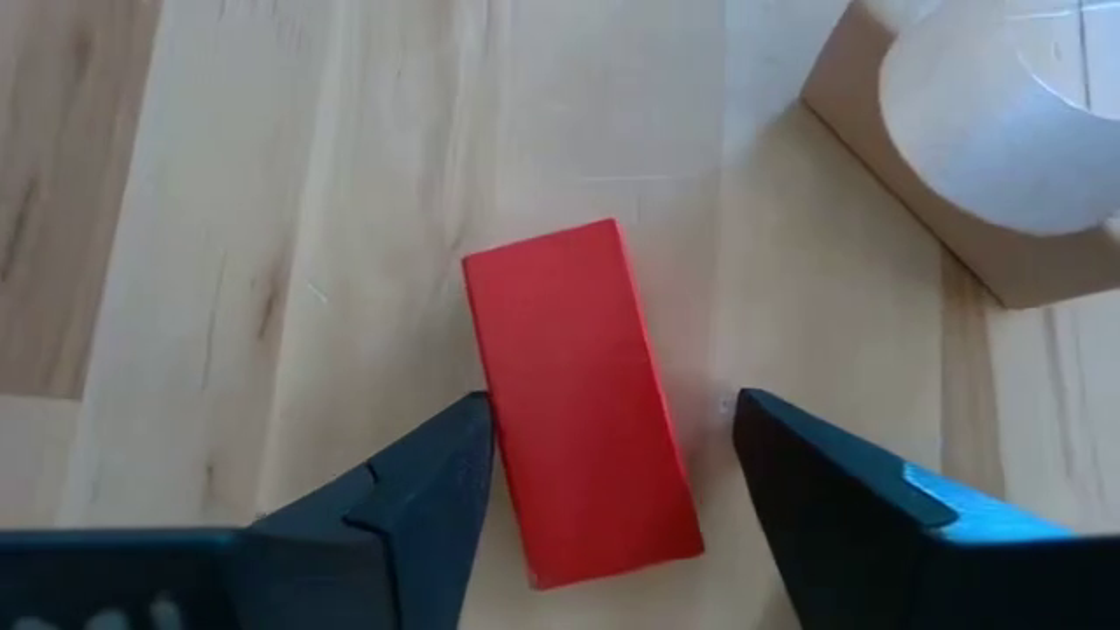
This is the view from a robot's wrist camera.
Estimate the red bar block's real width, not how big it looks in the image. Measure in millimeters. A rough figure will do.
29mm
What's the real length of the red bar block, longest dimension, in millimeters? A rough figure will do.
59mm
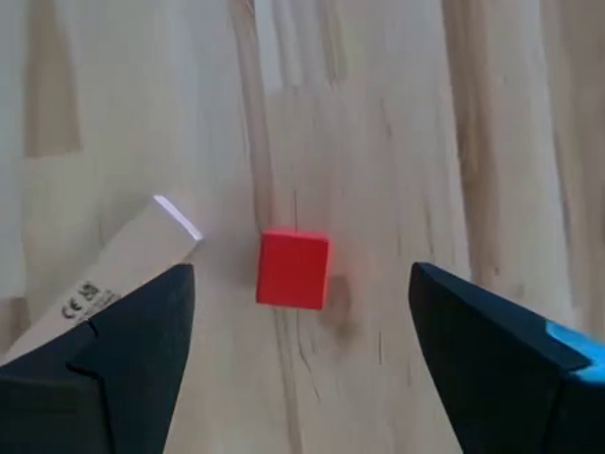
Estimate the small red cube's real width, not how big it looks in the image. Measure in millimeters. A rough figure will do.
31mm
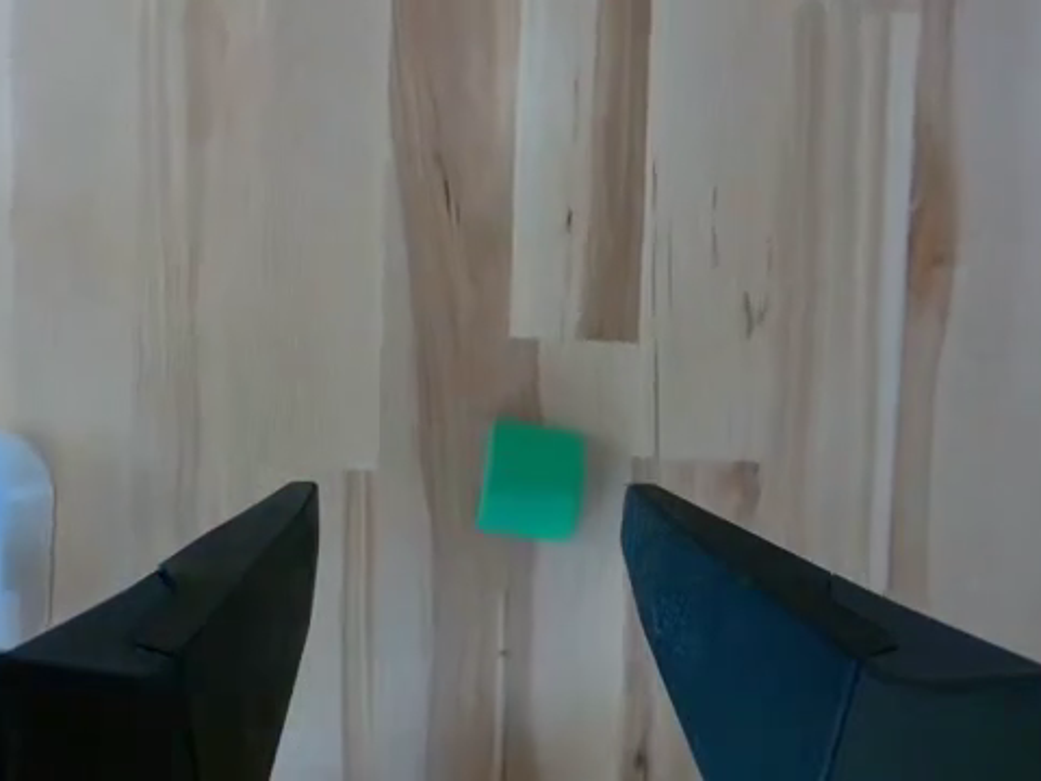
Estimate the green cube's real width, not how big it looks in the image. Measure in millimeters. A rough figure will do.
33mm
